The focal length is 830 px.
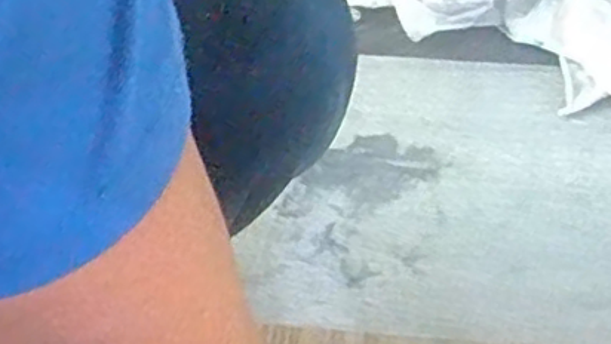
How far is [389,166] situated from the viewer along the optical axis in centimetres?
69.3

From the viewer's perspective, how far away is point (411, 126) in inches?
28.39

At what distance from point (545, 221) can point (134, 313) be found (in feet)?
1.60

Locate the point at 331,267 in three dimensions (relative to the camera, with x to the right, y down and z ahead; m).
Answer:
(0.020, 0.071, 0.627)

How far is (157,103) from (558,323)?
1.476 feet

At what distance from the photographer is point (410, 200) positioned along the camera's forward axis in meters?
0.67

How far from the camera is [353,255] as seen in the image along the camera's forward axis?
63.4 centimetres

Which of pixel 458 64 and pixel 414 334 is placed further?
pixel 458 64

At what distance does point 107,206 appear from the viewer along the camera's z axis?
19.9cm

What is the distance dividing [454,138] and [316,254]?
167mm

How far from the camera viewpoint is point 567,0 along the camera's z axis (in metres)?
0.78

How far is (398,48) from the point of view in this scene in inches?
31.46

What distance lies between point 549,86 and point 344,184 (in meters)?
0.22

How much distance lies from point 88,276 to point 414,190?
0.48 metres

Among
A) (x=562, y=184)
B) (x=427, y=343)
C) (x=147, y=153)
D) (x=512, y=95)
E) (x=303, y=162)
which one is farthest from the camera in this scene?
(x=512, y=95)

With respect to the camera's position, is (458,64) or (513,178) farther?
(458,64)

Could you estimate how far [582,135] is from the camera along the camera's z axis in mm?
708

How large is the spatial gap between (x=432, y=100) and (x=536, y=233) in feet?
0.55

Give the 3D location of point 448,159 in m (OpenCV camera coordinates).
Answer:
(0.119, -0.011, 0.691)

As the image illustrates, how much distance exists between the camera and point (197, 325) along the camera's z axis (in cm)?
22.1

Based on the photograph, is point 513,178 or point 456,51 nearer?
point 513,178

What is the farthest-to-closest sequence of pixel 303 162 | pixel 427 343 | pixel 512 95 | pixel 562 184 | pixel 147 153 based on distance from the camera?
pixel 512 95 > pixel 562 184 > pixel 427 343 > pixel 303 162 > pixel 147 153

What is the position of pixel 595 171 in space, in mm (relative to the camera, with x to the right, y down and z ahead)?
(238, -1, 679)
